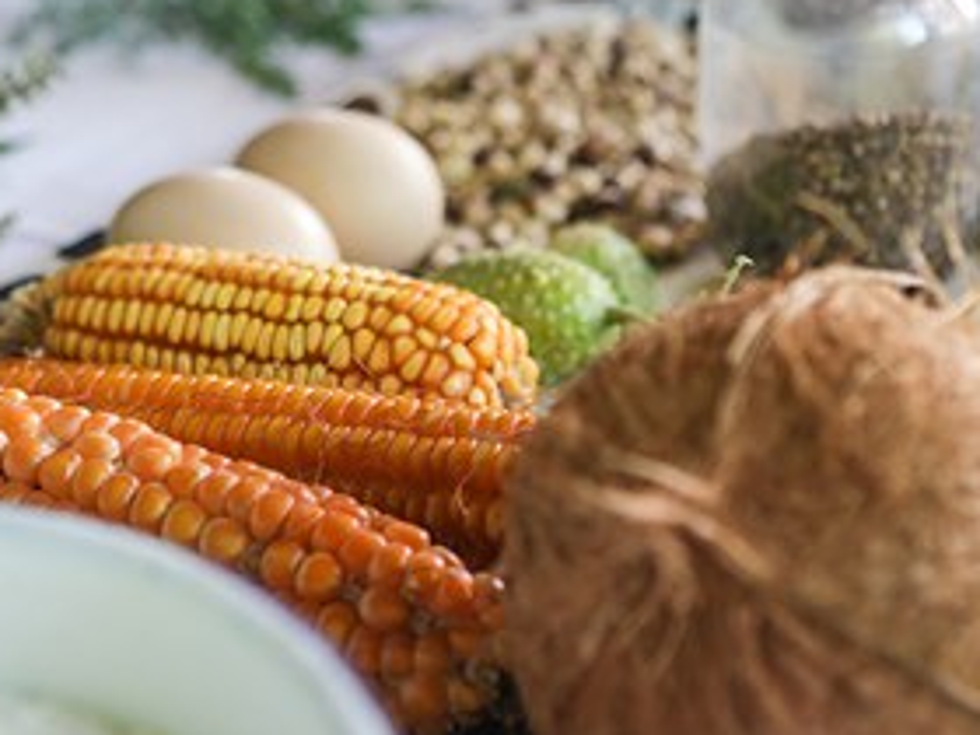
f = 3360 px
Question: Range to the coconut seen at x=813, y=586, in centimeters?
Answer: 60.4cm.

